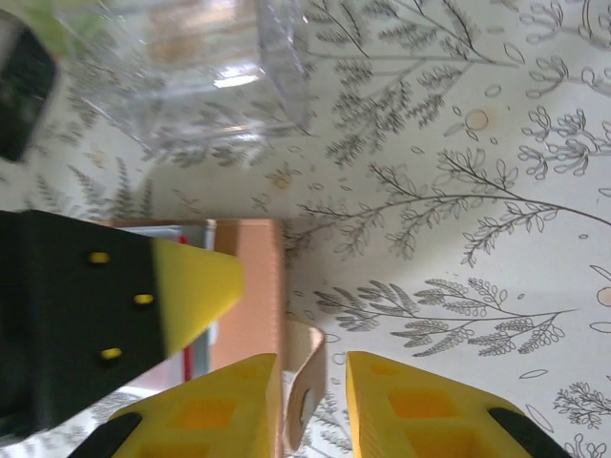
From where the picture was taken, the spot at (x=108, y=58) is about 23.4 cm away.
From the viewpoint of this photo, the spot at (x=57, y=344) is 9.8 cm away.
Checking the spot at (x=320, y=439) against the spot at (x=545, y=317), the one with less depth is the spot at (x=545, y=317).
